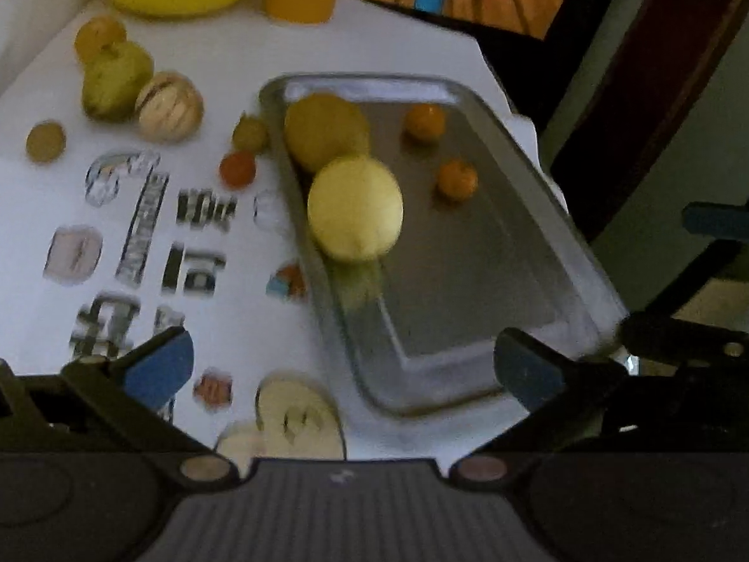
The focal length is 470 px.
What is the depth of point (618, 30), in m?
0.914
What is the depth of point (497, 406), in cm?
22.3
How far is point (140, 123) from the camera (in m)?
0.290
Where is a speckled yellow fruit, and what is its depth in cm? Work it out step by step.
Location: (355, 199)
Opposite edges: (355, 156), (355, 262)
Size in the image = 262 − 156 = 106 px
Actual size ≈ 5.9 cm
Distance from the camera = focal length × actual size / size in the image = 470 × 5.9 / 106 = 26.2 cm
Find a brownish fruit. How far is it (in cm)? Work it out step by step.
Location: (458, 179)
Opposite edges: (457, 159), (457, 201)
Size in the image = 201 − 159 = 42 px
Actual size ≈ 3.0 cm
Distance from the camera = focal length × actual size / size in the image = 470 × 3.0 / 42 = 33.6 cm
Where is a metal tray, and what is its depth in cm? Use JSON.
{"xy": [419, 320], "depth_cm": 26.3}
